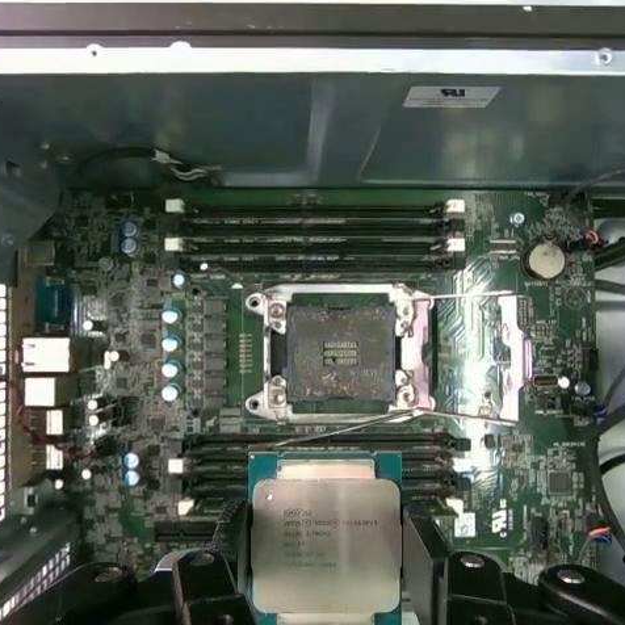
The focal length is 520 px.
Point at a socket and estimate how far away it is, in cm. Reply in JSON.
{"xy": [336, 351], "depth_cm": 28.4}
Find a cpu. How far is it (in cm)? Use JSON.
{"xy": [323, 536], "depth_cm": 14.9}
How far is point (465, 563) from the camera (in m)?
0.111
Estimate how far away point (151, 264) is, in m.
0.286
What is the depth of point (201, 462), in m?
0.279
